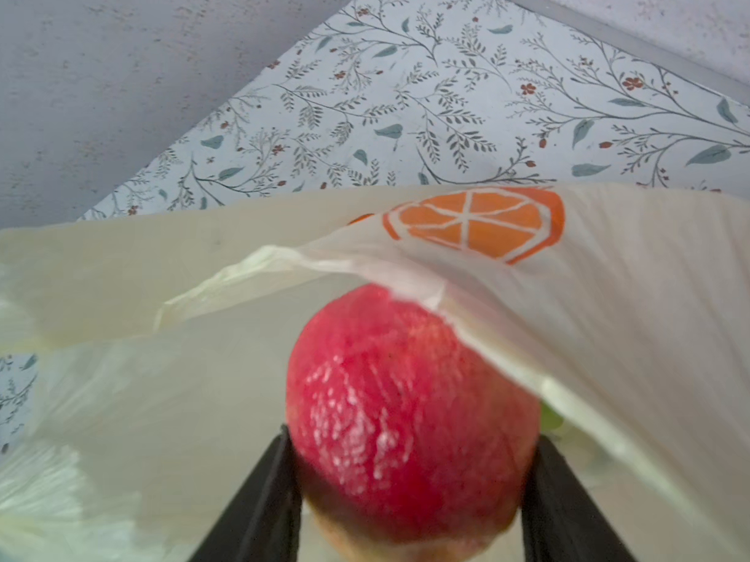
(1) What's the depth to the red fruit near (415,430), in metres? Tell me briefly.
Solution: The depth of the red fruit near (415,430) is 0.075 meters.
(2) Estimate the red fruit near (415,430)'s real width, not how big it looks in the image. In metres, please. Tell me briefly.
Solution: The red fruit near (415,430) measures 0.051 meters across.
